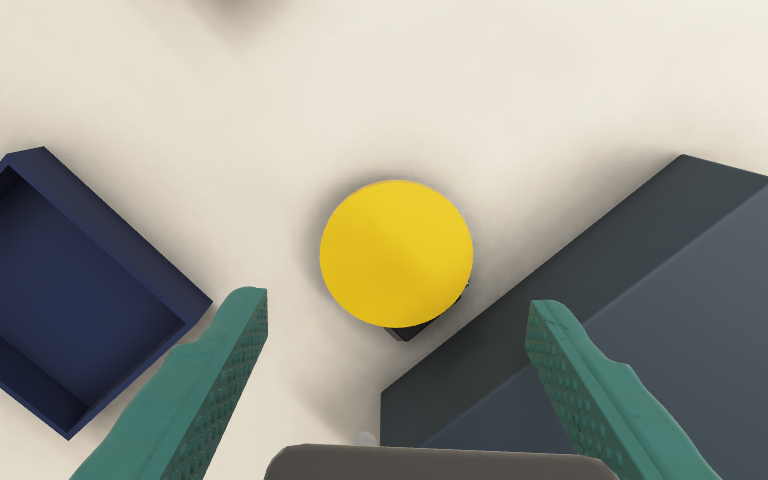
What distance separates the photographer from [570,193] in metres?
0.238

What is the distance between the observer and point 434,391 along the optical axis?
0.754 ft

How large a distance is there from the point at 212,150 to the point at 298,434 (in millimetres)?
150

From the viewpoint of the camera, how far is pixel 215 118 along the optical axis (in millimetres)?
229

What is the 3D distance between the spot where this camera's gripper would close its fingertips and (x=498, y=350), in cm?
7.0

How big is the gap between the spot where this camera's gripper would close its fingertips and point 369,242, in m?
0.065

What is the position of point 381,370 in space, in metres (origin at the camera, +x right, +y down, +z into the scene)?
(-0.001, 0.065, 0.265)

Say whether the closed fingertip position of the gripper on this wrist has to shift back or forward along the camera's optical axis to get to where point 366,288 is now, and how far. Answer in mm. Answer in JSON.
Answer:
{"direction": "forward", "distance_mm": 66}

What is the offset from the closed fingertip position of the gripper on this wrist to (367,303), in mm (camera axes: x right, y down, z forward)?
(-12, 4, 68)

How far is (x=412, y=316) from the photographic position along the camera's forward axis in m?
0.237

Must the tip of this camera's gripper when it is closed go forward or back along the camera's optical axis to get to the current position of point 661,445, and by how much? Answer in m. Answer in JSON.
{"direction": "back", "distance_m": 0.068}

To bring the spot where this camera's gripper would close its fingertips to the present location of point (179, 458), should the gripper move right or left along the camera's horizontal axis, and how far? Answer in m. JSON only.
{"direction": "left", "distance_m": 0.041}

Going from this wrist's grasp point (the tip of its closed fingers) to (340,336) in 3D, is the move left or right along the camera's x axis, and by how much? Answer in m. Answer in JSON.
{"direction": "left", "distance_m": 0.026}

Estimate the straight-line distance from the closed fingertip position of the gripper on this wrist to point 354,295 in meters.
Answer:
0.069

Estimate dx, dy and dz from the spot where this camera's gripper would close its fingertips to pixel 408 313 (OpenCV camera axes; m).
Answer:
(0.007, 0.008, 0.069)

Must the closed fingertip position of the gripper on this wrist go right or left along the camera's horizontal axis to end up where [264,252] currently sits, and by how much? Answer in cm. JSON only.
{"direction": "left", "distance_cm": 6.0}

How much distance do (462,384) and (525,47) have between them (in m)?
0.142

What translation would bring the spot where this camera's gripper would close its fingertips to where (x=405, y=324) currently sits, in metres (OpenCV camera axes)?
(0.005, 0.013, 0.071)

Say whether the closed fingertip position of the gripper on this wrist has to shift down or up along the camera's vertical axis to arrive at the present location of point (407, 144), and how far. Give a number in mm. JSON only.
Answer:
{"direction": "up", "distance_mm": 66}

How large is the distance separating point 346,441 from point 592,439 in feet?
0.613
